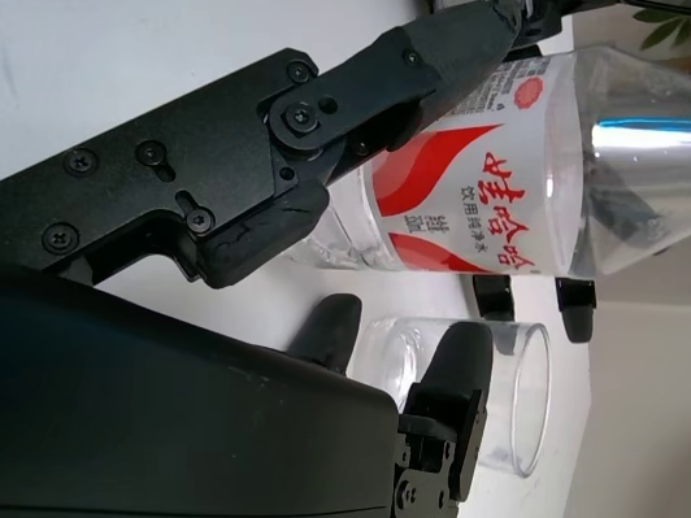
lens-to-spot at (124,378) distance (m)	0.06
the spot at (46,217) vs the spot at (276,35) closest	spot at (46,217)
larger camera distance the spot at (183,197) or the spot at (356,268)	spot at (356,268)
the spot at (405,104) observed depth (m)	0.09
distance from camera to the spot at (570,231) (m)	0.12
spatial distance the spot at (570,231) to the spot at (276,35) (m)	0.14
